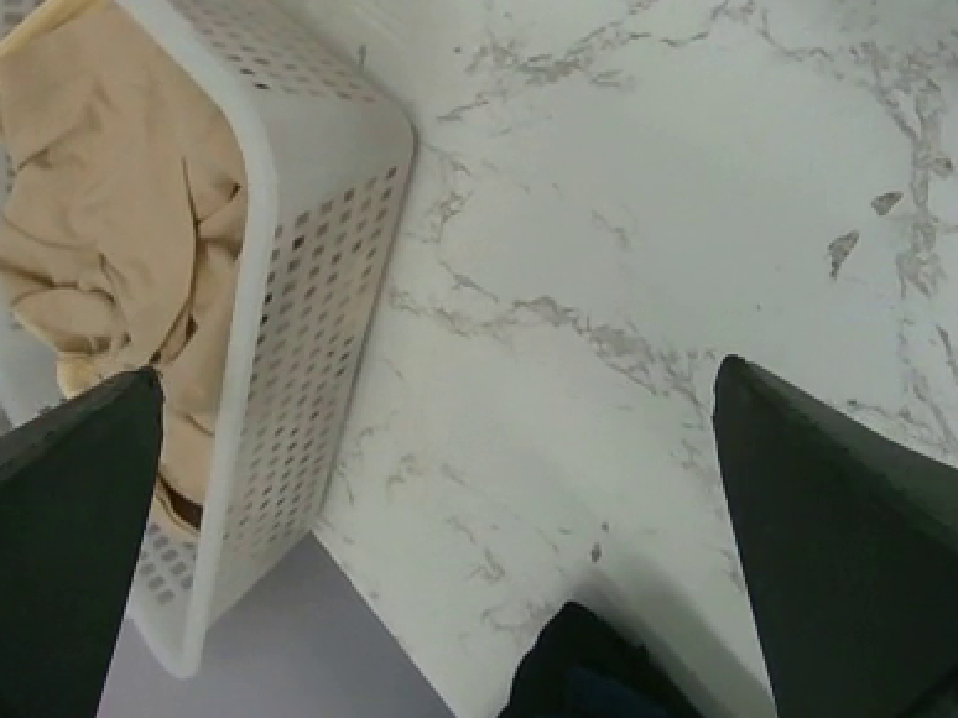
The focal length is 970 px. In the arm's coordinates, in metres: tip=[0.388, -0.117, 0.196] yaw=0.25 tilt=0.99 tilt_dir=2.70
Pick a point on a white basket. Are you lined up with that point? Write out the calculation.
White basket: at (327, 144)
Spot straight below the gripper: (946, 199)
Offset right in the picture ~ -0.189 m
Offset up in the picture ~ -0.003 m
Picture right, in the arm's axes = (cos(yaw), sin(yaw)) = (cos(0.25), sin(0.25)) = (0.969, 0.247)
Picture up, in the arm's axes = (-sin(yaw), cos(yaw)) = (-0.247, 0.969)
Move = offset right * picture right + offset up * picture up = -0.189 * (0.969, 0.247) + (-0.003) * (-0.247, 0.969) = (-0.182, -0.050) m
New position = tip + move = (0.388, -0.117) + (-0.182, -0.050) = (0.206, -0.167) m
Distance to move = sqrt((-0.182)**2 + (-0.050)**2) = 0.189 m
Lined up (within 0.02 m)? 0.189 >= 0.02, so no
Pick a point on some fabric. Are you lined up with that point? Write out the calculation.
Fabric: at (120, 236)
Spot straight below the gripper: (946, 199)
Offset right in the picture ~ -0.367 m
Offset up in the picture ~ -0.075 m
Picture right, in the arm's axes = (cos(yaw), sin(yaw)) = (cos(0.25), sin(0.25)) = (0.969, 0.247)
Picture up, in the arm's axes = (-sin(yaw), cos(yaw)) = (-0.247, 0.969)
Move = offset right * picture right + offset up * picture up = -0.367 * (0.969, 0.247) + (-0.075) * (-0.247, 0.969) = (-0.337, -0.163) m
New position = tip + move = (0.388, -0.117) + (-0.337, -0.163) = (0.051, -0.280) m
Distance to move = sqrt((-0.337)**2 + (-0.163)**2) = 0.374 m
Lined up (within 0.02 m)? 0.374 >= 0.02, so no
